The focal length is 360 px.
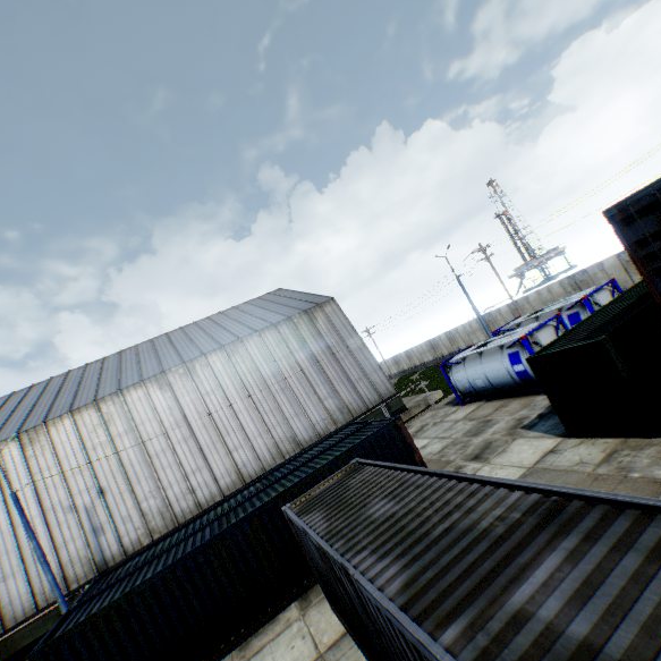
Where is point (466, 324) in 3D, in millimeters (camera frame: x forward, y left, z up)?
(43080, -16348, 502)

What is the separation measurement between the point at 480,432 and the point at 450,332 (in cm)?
3100

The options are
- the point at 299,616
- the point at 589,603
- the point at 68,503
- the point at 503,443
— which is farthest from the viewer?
the point at 68,503

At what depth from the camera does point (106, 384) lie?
1050 inches

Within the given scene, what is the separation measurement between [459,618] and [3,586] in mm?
26263

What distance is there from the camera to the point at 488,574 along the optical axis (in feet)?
12.4

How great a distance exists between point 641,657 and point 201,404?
25.5 m

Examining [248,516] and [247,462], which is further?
[247,462]

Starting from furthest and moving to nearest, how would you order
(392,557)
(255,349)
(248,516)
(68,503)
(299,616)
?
1. (255,349)
2. (68,503)
3. (248,516)
4. (299,616)
5. (392,557)

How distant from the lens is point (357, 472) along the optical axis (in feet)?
32.5

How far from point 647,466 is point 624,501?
694 cm

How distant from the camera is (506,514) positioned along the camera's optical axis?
4.64 metres

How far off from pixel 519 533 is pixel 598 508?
88cm

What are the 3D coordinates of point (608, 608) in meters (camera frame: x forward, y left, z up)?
(2.76, -2.23, -2.23)

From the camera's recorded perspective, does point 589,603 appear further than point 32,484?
No

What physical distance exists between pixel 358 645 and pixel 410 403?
22.7m

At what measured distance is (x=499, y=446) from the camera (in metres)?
14.0

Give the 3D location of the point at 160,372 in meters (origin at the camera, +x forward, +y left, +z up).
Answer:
(25.73, 11.91, -3.06)

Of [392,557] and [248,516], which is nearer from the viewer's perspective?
[392,557]

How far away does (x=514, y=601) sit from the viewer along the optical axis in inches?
129

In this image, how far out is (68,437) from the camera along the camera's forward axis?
2277 cm

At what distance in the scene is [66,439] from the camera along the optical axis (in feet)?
74.5

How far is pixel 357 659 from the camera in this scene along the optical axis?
7465mm
